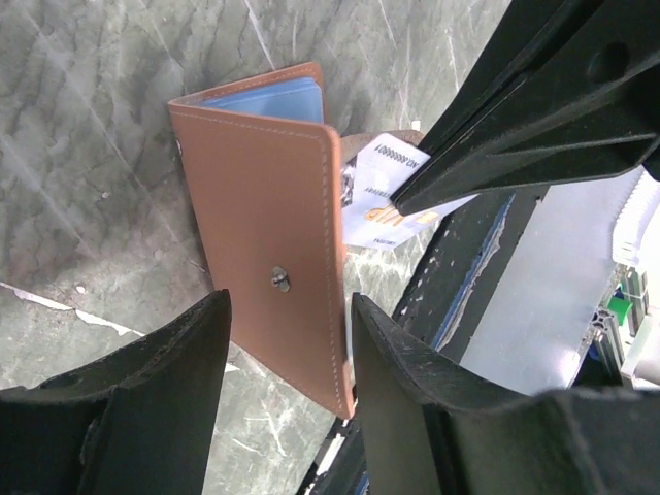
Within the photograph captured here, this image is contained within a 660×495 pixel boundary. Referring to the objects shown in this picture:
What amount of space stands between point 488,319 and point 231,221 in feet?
1.079

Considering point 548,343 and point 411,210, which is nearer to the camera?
point 411,210

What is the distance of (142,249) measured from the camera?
0.568ft

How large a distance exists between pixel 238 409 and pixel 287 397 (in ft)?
0.112

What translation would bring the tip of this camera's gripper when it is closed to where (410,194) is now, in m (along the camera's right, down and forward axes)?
(0.042, -0.037, 0.009)

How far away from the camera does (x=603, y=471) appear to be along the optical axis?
0.101ft

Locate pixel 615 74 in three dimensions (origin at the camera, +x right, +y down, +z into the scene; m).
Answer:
(0.067, -0.041, 0.107)

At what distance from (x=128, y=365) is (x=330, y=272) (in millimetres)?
62

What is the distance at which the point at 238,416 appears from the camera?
23.4 centimetres

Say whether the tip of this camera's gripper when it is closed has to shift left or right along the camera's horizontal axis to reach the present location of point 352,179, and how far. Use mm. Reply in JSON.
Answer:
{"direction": "right", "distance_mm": 20}

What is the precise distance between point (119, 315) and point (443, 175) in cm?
13.4

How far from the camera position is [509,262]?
41.7 cm

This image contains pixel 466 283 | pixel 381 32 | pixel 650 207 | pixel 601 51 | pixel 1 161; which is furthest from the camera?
pixel 650 207

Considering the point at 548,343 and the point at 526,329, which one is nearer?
the point at 526,329

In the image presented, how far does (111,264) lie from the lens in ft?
0.545

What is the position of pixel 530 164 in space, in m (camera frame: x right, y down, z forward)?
(0.069, -0.029, 0.156)

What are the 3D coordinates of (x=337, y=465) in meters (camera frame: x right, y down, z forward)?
(0.005, 0.154, 0.313)

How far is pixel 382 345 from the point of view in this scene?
97 millimetres

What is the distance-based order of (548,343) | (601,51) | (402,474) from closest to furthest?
(402,474) < (601,51) < (548,343)

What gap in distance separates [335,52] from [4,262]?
0.544 ft

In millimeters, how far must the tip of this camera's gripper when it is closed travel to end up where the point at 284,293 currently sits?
5

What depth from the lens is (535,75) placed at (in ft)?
0.387

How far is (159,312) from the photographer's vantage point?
0.185 m

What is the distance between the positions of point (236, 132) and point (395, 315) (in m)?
0.212

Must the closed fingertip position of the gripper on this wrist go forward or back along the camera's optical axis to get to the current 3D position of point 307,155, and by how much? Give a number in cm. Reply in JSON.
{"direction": "back", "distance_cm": 3.2}

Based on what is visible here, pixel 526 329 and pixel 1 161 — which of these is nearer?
pixel 1 161

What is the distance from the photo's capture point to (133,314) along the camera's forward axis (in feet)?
0.582
